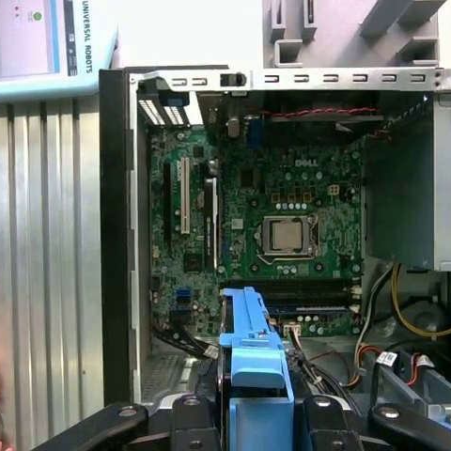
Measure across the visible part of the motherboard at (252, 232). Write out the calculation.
True span ≈ 24.3 cm
Opposite edges: (151, 232), (361, 232)
Span in pixels = 361 - 151 = 210 px
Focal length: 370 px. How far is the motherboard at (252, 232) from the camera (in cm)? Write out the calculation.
Distance from the camera = focal length × true span / span in pixels = 370 × 24.3 / 210 = 42.8 cm
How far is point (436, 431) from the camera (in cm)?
9.8
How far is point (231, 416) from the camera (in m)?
0.12
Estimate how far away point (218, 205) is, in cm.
36.5
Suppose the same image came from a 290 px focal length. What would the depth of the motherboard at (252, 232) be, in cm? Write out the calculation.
Distance from the camera = focal length × true span / span in pixels = 290 × 24.3 / 210 = 33.6 cm
